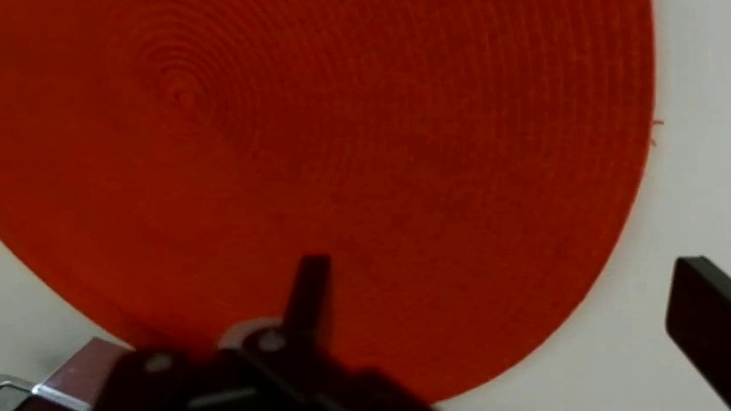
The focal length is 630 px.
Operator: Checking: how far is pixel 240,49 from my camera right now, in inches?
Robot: I'd estimate 10.2 inches.
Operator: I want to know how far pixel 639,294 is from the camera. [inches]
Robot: 9.8 inches.
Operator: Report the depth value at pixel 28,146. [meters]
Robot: Around 0.335 meters.
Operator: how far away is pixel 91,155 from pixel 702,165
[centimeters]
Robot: 27.4 centimeters or so.
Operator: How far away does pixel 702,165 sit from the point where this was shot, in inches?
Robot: Approximately 8.5 inches.
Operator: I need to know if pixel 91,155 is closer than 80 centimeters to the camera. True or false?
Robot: True.
